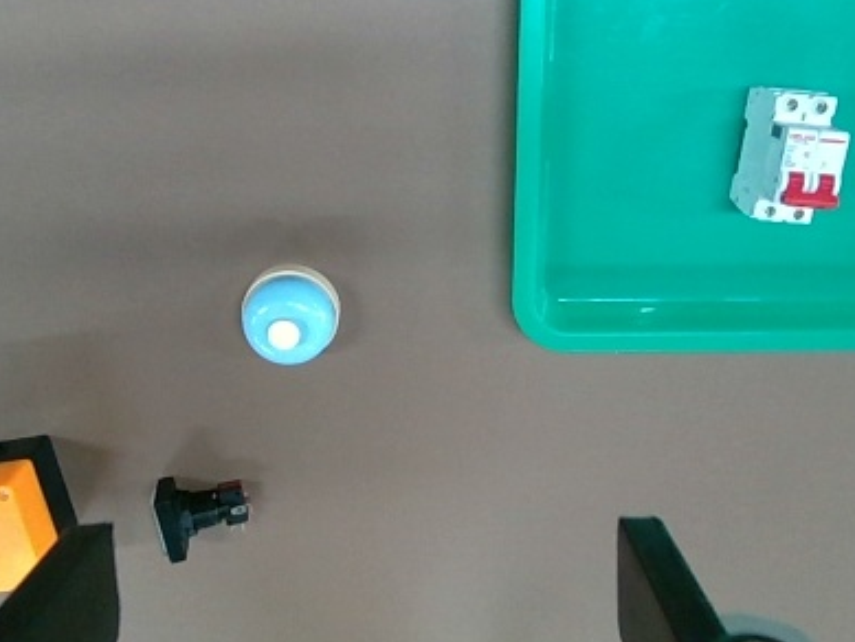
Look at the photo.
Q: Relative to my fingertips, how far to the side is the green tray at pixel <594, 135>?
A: The side-to-side move that centers the gripper on the green tray at pixel <594, 135> is 0.123 m to the right.
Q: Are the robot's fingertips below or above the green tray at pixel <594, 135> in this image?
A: The robot's fingertips appear below the green tray at pixel <594, 135> in the image.
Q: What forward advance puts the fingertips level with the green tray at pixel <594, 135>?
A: Measured along the approach axis, the fingertips are short of the green tray at pixel <594, 135> by 0.385 m.
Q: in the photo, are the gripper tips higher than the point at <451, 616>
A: Yes.
